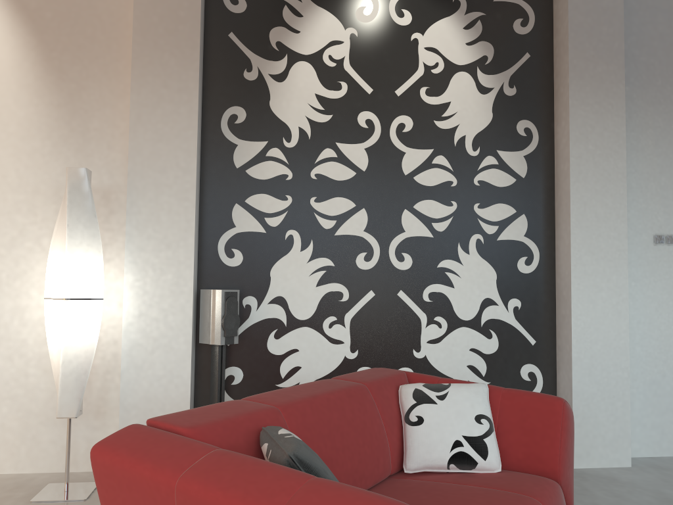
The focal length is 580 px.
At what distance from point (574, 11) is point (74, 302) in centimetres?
362

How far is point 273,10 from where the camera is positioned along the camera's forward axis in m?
3.84

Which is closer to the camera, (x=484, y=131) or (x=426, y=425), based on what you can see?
(x=426, y=425)

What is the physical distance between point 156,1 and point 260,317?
2041 mm

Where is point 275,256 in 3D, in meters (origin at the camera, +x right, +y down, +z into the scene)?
(-0.39, 0.02, 3.75)

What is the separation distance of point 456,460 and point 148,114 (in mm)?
2592

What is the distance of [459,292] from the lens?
12.8ft

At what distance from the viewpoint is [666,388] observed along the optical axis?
4.05m

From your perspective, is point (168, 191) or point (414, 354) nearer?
point (168, 191)

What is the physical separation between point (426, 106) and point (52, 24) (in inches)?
96.3

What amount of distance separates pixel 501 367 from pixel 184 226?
2258 mm

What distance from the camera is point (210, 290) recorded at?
3.47 meters

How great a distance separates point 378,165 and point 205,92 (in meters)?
1.22

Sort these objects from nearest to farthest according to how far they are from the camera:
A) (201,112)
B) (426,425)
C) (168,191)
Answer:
(426,425), (168,191), (201,112)

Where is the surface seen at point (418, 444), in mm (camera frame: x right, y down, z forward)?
(340, 793, 2403)

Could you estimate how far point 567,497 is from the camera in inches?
95.6

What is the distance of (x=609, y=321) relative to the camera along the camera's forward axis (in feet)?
12.5

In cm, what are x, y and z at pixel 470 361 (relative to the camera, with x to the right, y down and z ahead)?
(89, 73, 388)

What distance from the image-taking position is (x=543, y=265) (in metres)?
3.98

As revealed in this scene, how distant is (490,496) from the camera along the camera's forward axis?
82.2 inches

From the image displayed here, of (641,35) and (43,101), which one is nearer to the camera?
(43,101)

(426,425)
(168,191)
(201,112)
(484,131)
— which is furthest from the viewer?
(484,131)

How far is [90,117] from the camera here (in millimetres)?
3653
